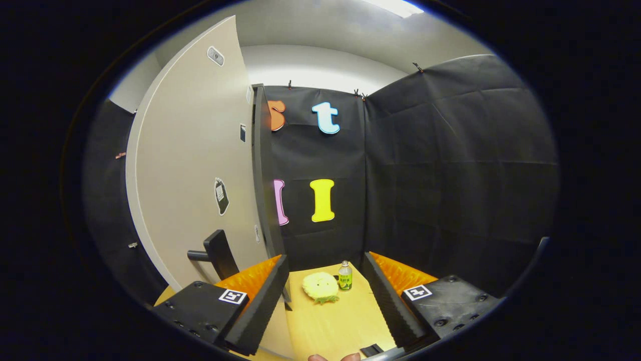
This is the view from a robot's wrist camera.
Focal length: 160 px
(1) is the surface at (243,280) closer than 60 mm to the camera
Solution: no
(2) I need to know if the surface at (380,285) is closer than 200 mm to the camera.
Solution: yes
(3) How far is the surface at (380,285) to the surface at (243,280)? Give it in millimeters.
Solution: 102
